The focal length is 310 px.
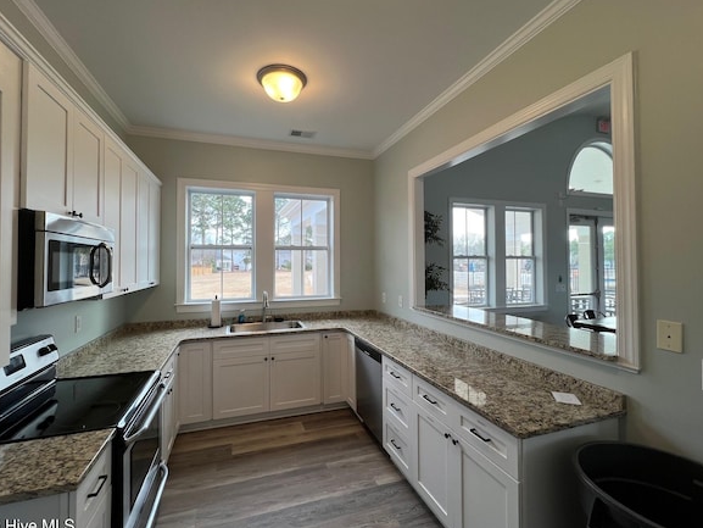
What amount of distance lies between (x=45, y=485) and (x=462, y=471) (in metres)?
1.68

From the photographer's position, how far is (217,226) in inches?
141

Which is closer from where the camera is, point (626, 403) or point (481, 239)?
point (626, 403)

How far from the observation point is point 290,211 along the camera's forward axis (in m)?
3.84

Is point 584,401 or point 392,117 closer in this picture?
point 584,401

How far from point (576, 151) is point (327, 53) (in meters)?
4.50

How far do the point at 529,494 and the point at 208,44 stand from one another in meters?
2.89

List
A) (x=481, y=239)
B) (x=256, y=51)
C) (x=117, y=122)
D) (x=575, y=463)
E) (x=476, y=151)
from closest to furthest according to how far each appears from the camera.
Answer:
(x=575, y=463) < (x=256, y=51) < (x=476, y=151) < (x=117, y=122) < (x=481, y=239)

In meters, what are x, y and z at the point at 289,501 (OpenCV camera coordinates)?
(-0.41, 1.53, 2.05)

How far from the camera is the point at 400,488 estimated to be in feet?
7.19

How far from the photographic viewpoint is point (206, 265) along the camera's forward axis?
11.6 feet

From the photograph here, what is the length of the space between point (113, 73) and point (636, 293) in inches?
134

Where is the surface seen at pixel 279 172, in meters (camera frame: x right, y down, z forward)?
(-0.85, -1.07, 3.63)

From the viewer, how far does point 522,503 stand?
1313mm

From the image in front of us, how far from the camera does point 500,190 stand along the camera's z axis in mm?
4486

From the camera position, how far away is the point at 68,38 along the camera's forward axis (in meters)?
1.83

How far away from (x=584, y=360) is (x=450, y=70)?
2022mm

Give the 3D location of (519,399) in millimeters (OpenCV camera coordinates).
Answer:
(822, 664, 1597)

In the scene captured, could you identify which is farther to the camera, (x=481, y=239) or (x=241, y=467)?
(x=481, y=239)

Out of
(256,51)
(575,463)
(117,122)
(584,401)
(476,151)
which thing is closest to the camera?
(575,463)

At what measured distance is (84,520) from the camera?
1.05m

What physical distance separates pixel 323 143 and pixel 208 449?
10.6 ft

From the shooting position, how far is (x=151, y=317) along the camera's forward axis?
10.5ft
